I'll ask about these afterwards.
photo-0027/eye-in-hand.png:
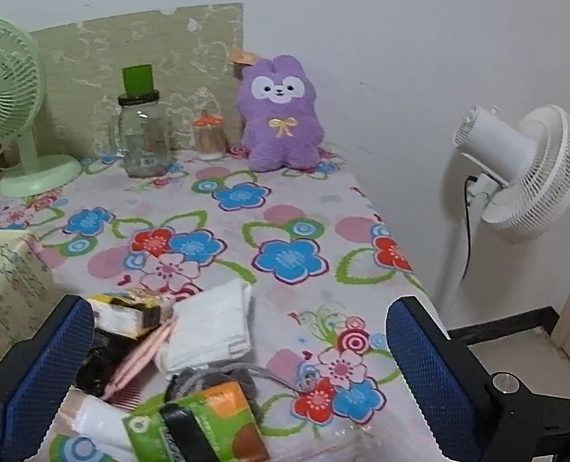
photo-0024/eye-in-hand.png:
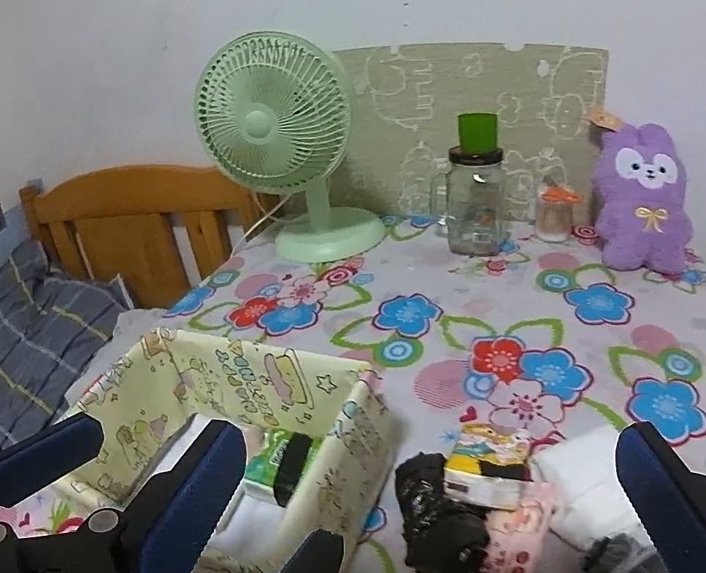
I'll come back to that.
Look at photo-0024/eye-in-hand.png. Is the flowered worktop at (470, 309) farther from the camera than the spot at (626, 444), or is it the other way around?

The flowered worktop at (470, 309).

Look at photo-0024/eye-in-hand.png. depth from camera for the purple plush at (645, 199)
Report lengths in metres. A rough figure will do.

0.48 m.

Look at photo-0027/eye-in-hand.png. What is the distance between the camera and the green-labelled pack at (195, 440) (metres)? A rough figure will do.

0.20 m.

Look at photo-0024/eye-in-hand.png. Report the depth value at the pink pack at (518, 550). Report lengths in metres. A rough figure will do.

0.22 m.

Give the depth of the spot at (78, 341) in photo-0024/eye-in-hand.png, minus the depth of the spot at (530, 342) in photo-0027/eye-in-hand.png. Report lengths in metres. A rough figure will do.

-0.30 m.

